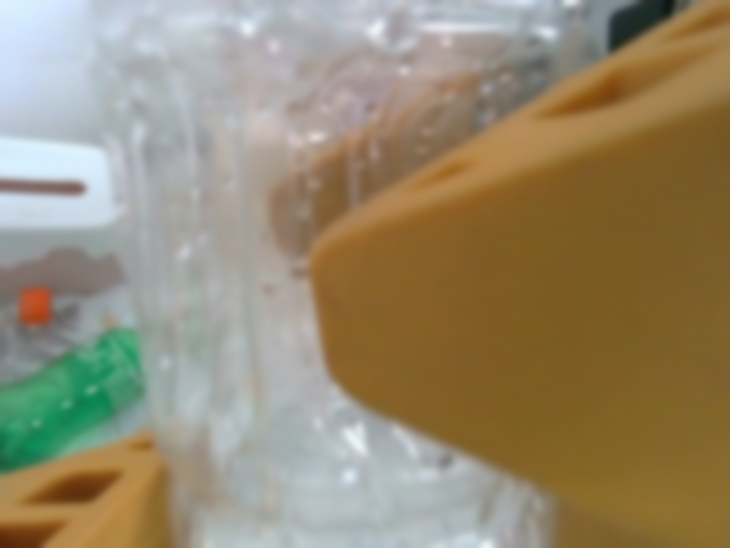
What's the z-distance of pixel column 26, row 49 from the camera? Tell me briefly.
About 0.46 metres from the camera.
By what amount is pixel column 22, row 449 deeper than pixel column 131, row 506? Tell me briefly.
0.23 metres.
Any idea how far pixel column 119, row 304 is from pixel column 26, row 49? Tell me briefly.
Roughly 0.28 metres in a straight line.
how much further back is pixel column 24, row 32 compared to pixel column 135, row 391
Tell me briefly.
Just about 0.10 metres.
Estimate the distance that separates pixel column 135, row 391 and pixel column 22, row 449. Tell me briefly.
Approximately 0.07 metres.
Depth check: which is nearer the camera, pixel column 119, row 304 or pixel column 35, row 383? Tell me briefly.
I'd say pixel column 35, row 383.
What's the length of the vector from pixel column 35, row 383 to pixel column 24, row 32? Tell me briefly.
approx 0.36 metres
